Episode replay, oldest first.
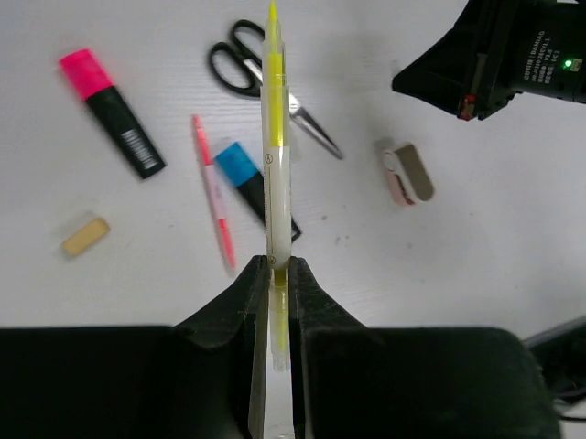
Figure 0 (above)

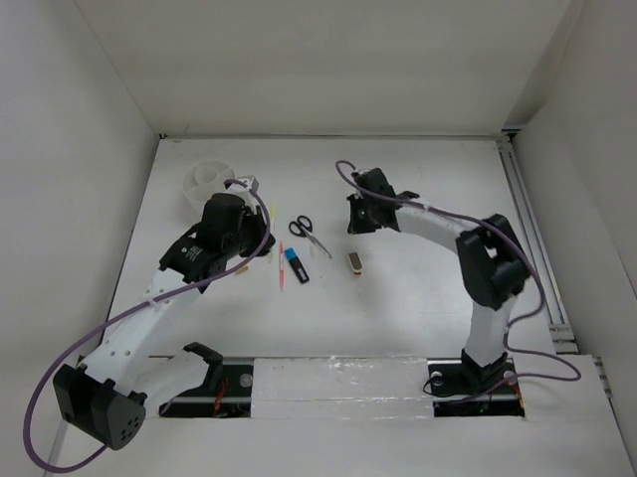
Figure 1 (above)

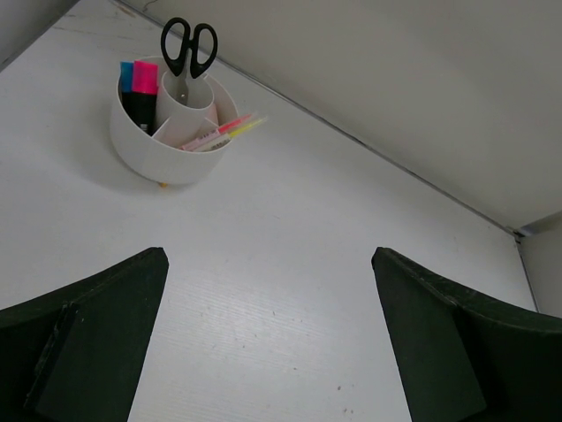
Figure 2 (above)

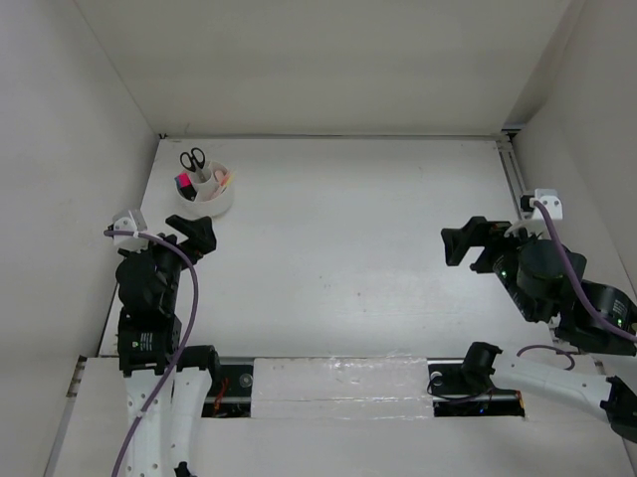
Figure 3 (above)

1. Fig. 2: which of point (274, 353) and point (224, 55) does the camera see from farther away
point (224, 55)
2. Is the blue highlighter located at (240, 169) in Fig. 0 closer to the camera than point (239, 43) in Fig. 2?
Yes.
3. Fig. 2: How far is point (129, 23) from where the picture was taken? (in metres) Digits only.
0.570
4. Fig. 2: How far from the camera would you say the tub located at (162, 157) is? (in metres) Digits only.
0.394
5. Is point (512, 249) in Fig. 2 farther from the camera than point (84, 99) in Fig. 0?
Yes.
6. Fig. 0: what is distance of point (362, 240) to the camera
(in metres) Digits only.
0.375
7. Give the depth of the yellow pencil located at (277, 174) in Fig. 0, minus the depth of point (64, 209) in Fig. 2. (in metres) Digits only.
-0.256
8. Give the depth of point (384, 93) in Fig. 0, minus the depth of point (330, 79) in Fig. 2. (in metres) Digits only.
-0.297
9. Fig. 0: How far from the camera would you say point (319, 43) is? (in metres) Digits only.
0.348
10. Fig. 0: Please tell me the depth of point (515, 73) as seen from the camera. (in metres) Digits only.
0.243
